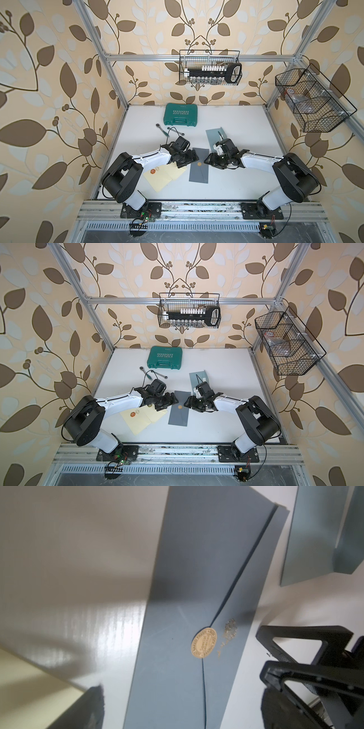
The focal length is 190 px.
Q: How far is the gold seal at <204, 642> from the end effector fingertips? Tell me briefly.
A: About 2.1 inches from the gold seal at <204, 642>.
